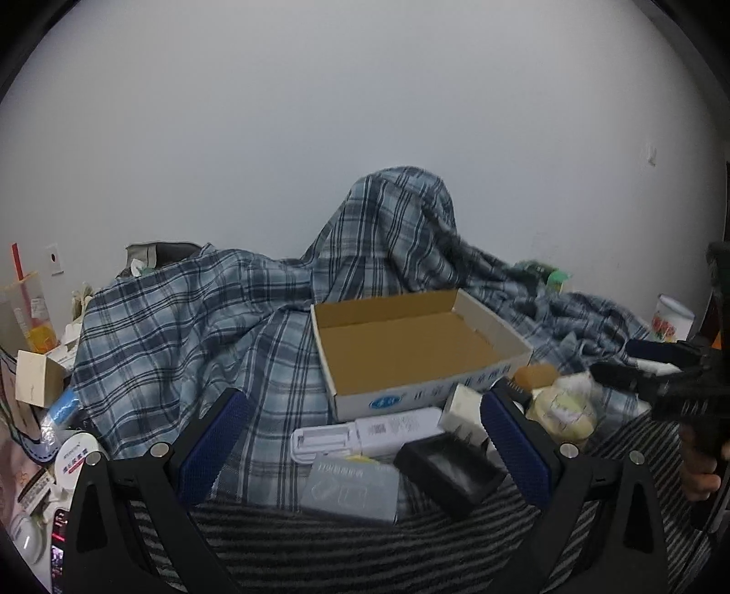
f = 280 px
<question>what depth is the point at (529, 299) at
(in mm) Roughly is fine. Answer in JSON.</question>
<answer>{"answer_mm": 408}</answer>
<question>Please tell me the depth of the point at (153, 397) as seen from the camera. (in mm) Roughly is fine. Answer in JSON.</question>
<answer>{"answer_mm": 223}</answer>
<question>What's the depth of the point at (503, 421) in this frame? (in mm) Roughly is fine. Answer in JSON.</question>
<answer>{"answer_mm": 85}</answer>
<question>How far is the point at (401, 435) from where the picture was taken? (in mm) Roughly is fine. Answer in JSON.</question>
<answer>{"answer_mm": 222}</answer>
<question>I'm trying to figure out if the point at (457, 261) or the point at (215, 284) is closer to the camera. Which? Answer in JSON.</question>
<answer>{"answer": "point at (215, 284)"}</answer>
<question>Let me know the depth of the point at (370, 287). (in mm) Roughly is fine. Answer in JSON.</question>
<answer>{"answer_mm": 441}</answer>
